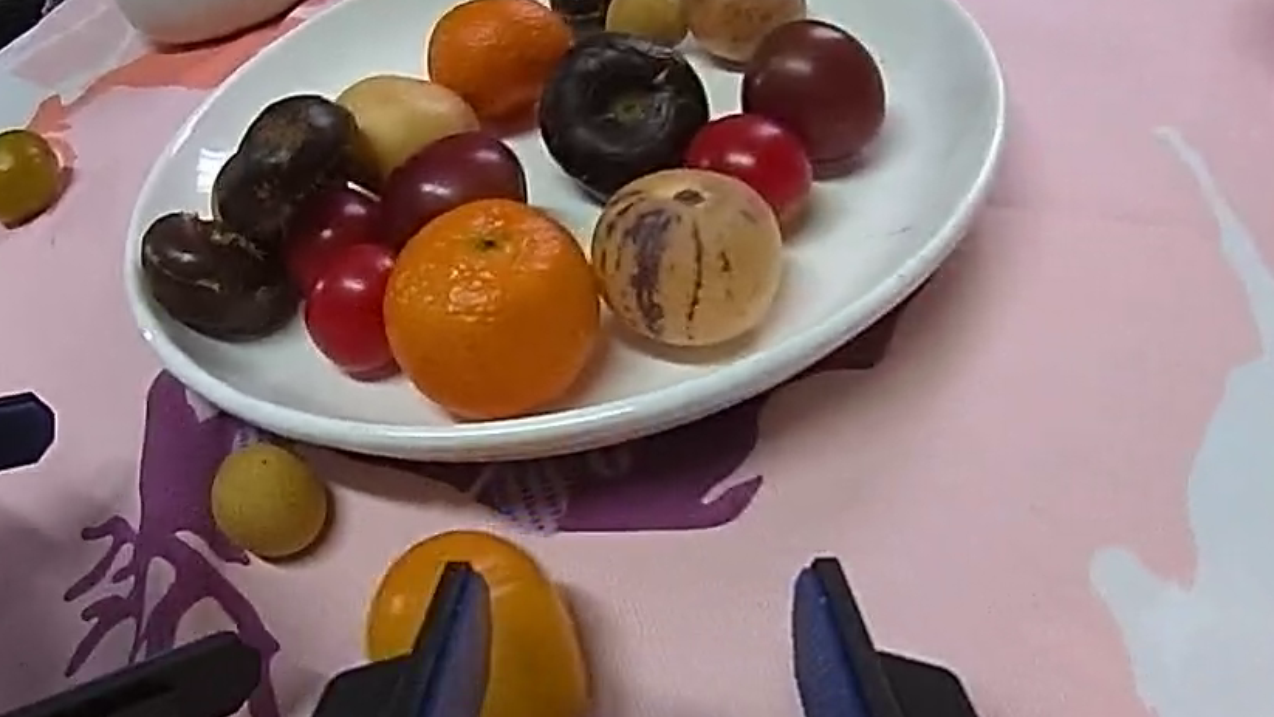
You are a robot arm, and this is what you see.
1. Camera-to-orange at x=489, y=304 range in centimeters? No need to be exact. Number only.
19
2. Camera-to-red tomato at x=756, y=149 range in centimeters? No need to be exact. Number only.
23
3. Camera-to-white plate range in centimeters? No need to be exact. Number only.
25
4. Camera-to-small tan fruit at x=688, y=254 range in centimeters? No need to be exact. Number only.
20
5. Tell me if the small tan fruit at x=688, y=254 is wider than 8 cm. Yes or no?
no
